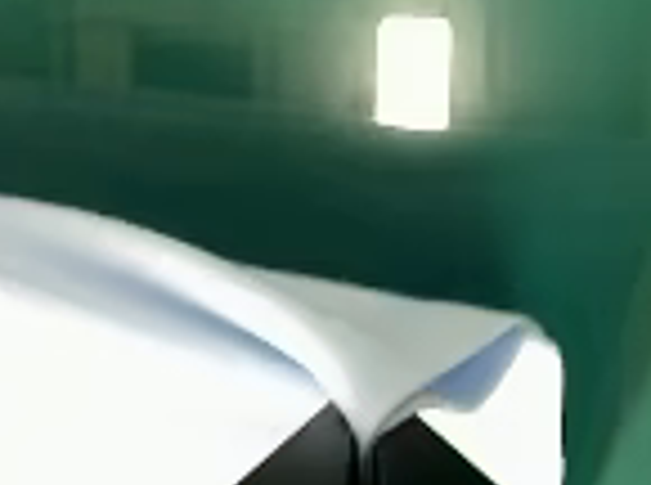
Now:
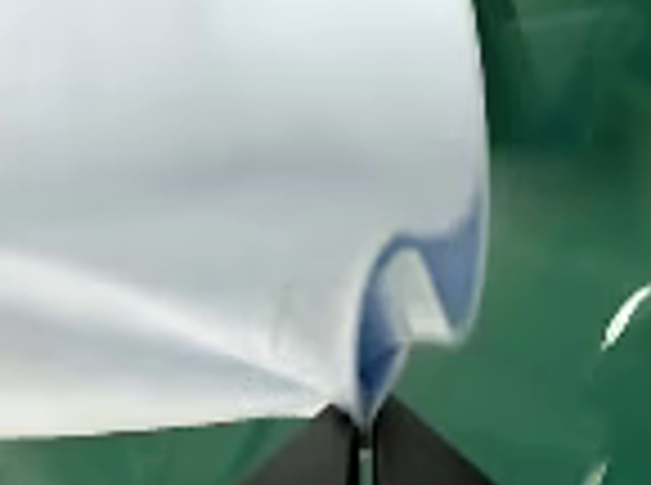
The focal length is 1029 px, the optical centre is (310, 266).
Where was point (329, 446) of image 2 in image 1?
on the gripper
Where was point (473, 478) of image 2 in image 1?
on the gripper
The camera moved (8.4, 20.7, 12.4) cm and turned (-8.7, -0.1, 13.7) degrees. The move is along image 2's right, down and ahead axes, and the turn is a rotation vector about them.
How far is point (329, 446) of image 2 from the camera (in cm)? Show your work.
Match in image 1: it moves with the camera, so can't triangulate
Depth ~ 14.2 cm
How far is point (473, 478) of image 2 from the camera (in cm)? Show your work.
Match in image 1: it moves with the camera, so can't triangulate
Depth ~ 13.1 cm
